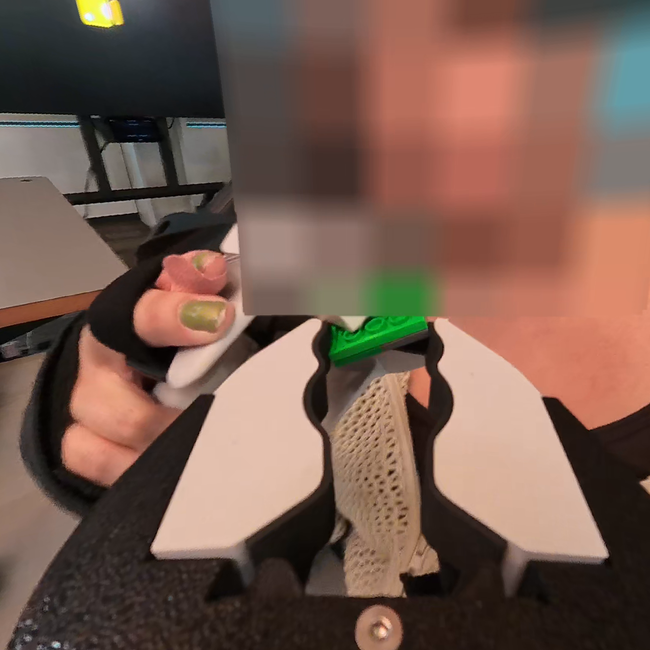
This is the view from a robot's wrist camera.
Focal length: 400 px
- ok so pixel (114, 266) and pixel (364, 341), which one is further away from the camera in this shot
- pixel (114, 266)
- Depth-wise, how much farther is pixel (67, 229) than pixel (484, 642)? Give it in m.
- 1.060 metres
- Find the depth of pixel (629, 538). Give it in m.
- 0.056 metres
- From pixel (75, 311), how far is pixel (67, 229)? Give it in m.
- 0.440 metres
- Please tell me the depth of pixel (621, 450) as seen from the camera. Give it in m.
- 0.245 metres
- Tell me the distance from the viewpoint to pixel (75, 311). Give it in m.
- 0.770 metres
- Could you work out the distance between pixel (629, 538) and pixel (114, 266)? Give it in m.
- 0.963 metres
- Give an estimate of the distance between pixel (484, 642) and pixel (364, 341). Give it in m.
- 0.087 metres
